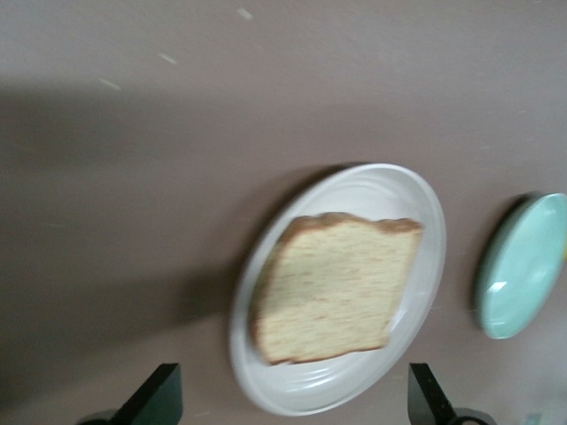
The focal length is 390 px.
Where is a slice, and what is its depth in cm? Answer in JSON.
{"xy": [335, 271], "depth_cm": 27.8}
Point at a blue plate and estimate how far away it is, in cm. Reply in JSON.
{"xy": [522, 262], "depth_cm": 53.1}
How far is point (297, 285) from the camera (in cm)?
26.1
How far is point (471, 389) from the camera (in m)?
0.58
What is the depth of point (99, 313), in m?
0.20
